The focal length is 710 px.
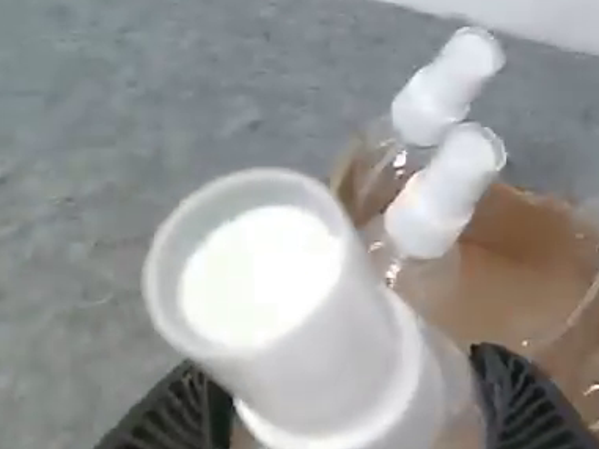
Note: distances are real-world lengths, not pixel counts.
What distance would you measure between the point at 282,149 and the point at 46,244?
15.4 centimetres

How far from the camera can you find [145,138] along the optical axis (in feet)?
1.58

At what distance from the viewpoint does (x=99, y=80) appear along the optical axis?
20.10 inches

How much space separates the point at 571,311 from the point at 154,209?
255 millimetres

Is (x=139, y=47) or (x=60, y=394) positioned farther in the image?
(x=139, y=47)

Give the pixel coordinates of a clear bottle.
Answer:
(326, 354)

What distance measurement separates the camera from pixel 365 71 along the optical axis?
20.43 inches

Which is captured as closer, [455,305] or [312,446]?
[312,446]

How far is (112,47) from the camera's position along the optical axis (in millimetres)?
529

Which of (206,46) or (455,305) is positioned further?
(206,46)

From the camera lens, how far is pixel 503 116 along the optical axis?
49.8 cm

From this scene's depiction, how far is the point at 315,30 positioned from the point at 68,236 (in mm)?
247

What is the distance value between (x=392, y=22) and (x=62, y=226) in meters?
0.29

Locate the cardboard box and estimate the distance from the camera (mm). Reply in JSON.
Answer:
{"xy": [507, 277], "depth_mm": 406}

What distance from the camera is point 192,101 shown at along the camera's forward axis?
50.1 cm

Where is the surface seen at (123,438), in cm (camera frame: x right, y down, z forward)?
(-2.4, 2.9, 10.2)

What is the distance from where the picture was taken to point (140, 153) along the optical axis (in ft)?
1.56

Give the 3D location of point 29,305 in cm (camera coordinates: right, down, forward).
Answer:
(-13.5, 4.1, 38.2)

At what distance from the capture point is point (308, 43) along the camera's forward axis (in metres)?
0.54
